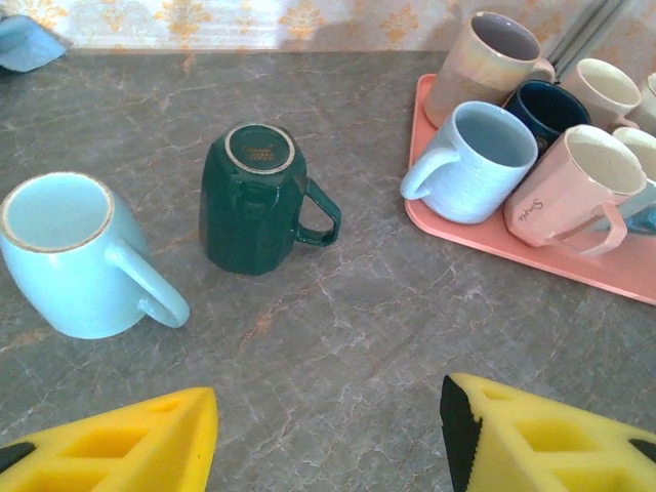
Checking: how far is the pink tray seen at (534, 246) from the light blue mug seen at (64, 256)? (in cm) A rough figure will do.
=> The straight-line distance between the pink tray seen at (534, 246) and the light blue mug seen at (64, 256) is 43 cm.
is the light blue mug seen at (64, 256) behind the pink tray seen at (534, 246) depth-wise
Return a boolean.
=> false
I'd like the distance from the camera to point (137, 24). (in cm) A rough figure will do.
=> The depth of point (137, 24) is 44 cm.
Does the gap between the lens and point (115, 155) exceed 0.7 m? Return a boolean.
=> false
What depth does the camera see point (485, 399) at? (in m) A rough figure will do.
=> Point (485, 399) has a depth from the camera of 0.08 m.
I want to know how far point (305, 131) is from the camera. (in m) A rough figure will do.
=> Point (305, 131) sits 0.45 m from the camera.
